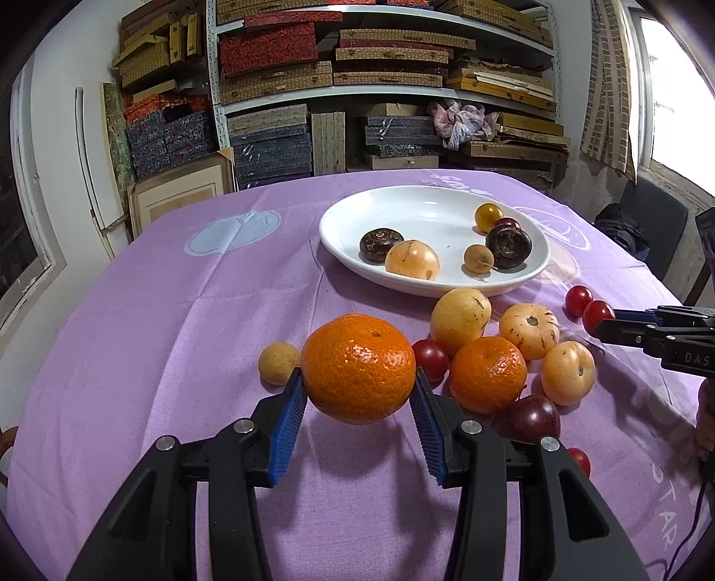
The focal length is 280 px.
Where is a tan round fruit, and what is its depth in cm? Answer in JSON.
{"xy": [460, 315], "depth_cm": 16.1}
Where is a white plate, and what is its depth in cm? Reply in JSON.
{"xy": [438, 216], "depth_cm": 36.1}
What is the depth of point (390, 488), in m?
0.119
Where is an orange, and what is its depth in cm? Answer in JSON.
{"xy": [356, 362], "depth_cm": 9.5}
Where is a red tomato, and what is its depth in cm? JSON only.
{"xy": [579, 295], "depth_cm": 19.3}
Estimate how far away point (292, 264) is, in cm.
29.5
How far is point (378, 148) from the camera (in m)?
1.207
